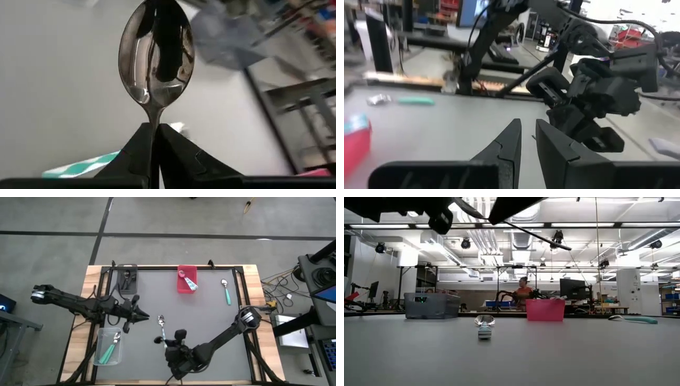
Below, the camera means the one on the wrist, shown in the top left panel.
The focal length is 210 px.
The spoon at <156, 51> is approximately 4.1 cm in width.
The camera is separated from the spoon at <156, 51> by 10.2 cm.
